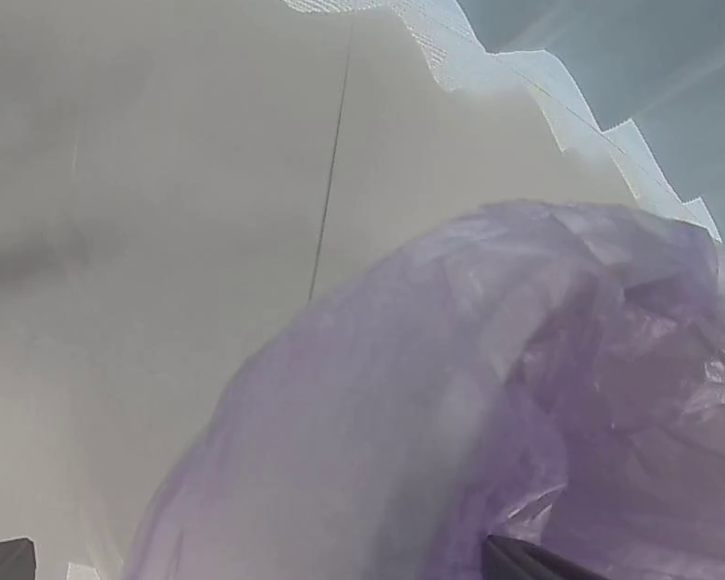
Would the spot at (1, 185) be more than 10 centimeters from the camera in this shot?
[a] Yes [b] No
a

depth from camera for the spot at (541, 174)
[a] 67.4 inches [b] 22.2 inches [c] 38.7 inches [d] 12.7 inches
b

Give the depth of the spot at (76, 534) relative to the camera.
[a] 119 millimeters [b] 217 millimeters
b

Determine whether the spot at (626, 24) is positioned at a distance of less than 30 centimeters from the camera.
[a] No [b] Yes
a

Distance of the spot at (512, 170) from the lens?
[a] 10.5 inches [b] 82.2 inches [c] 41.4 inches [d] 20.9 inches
d

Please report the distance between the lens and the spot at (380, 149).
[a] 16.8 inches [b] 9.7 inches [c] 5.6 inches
a

